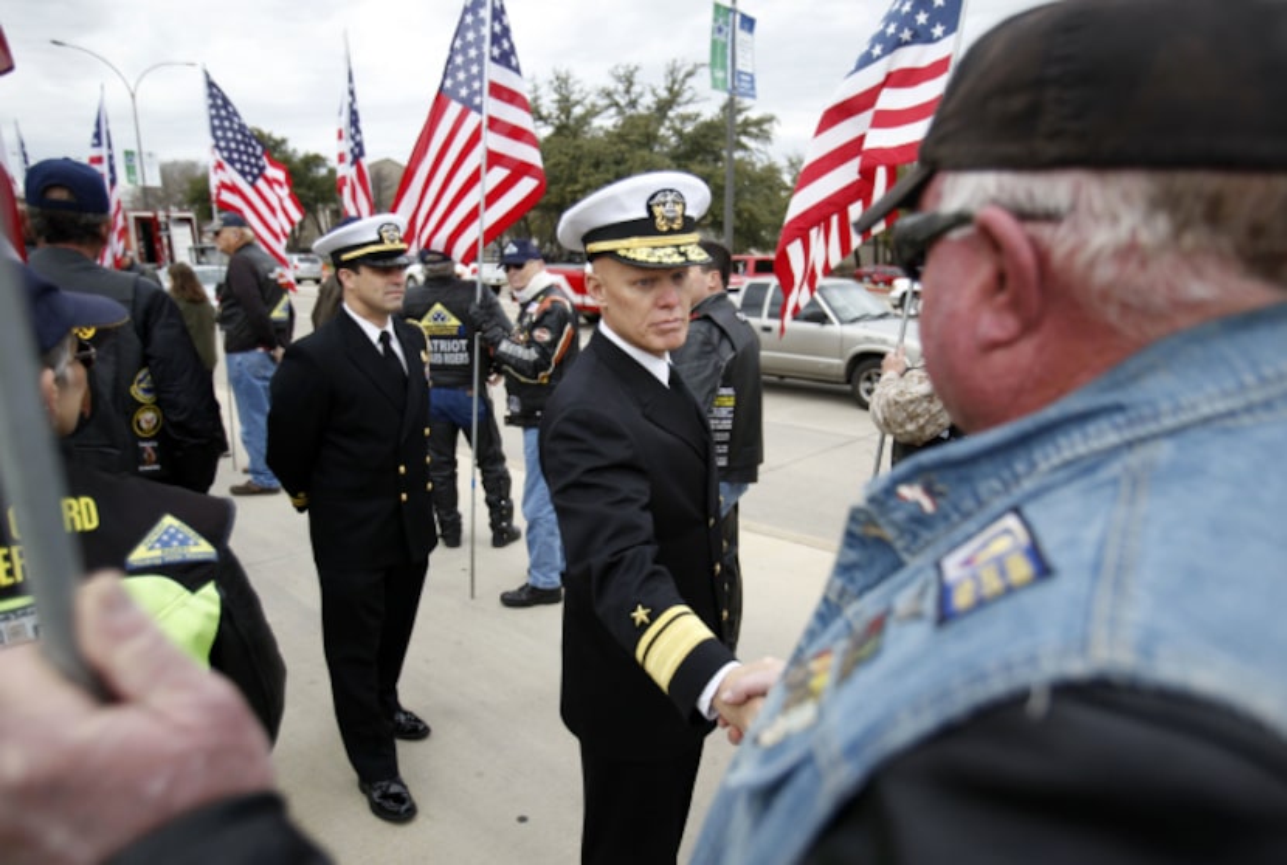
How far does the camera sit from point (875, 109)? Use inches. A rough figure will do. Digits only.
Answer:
114
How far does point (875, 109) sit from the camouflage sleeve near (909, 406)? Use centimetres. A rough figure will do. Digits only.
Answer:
91
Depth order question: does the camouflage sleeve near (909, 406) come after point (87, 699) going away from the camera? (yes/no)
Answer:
yes
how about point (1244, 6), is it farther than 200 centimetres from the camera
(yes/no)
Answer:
no
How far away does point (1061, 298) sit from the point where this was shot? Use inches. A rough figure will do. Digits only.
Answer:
38
